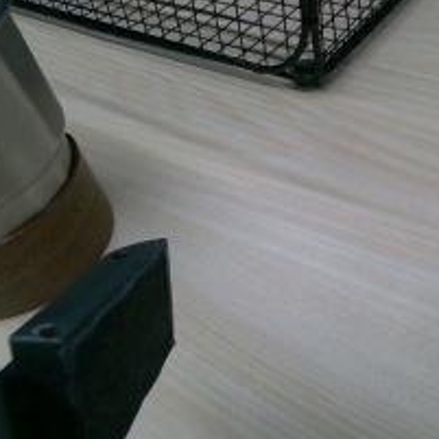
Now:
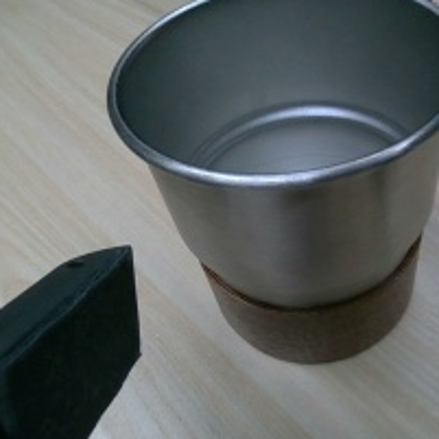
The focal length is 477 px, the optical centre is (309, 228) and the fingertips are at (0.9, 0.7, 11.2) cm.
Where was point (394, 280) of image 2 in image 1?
[54, 206]
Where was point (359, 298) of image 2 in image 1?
[18, 230]
